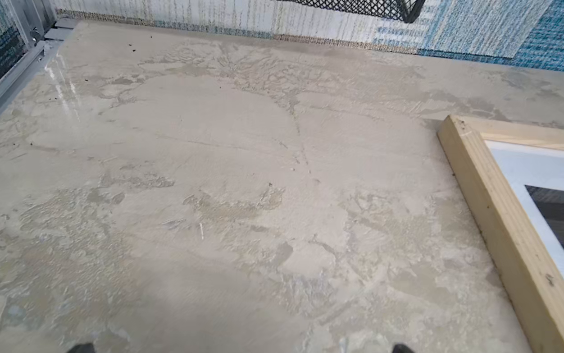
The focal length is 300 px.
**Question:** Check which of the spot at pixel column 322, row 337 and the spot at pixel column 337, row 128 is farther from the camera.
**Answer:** spot at pixel column 337, row 128

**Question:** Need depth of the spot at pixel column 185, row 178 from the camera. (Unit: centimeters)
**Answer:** 22.3

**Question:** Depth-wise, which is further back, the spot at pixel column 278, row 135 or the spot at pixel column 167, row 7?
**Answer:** spot at pixel column 167, row 7

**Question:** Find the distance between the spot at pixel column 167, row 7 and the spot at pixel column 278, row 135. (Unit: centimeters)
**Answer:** 24.5

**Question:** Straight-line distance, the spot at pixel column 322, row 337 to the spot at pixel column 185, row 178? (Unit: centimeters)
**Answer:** 13.7

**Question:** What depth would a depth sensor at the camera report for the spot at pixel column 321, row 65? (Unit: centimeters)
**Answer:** 36.5

